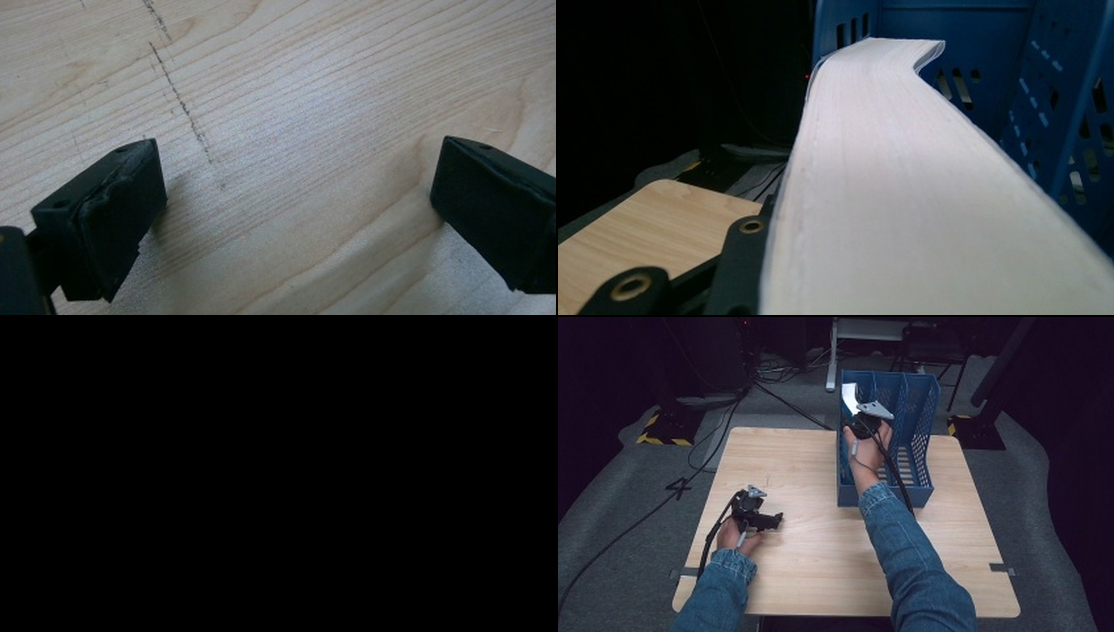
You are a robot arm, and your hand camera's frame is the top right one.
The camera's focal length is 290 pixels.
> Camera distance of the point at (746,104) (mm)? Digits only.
1367
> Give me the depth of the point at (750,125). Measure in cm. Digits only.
141.4
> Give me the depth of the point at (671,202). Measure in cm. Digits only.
41.0
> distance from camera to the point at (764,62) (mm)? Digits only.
1277
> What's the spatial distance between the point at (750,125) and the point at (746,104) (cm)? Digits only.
10.7
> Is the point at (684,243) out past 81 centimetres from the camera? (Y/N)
N.
